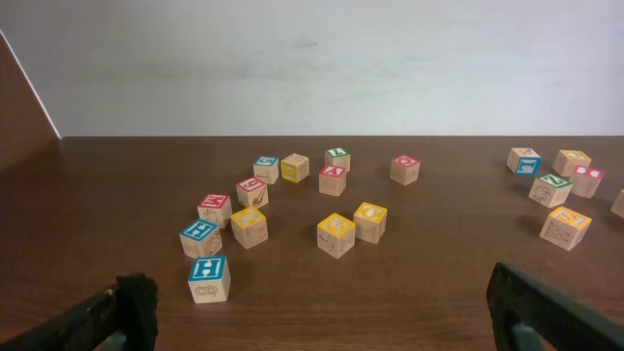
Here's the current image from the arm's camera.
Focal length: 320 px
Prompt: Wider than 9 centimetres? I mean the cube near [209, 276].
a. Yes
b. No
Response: b. No

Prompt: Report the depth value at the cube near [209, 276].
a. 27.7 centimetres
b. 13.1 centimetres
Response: a. 27.7 centimetres

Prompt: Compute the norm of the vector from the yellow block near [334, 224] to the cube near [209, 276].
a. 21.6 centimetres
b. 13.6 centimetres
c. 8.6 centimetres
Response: b. 13.6 centimetres

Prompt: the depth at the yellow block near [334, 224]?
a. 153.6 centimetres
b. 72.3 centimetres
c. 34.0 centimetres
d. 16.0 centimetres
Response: c. 34.0 centimetres

